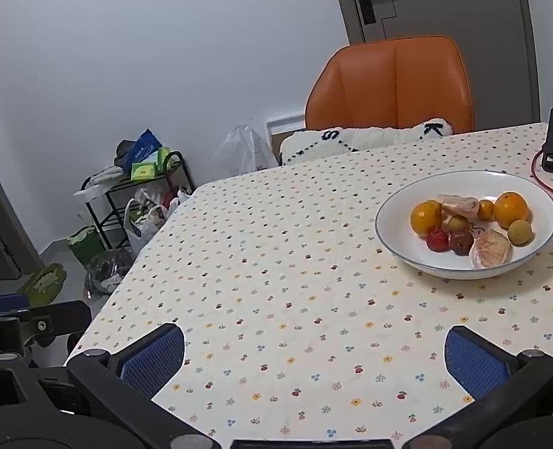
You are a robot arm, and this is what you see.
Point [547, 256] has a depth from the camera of 13.9 inches.
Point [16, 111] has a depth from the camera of 87.6 inches.
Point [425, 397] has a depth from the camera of 10.9 inches.
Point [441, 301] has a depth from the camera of 14.1 inches.
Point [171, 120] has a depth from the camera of 82.4 inches.
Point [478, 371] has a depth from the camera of 4.0 inches.
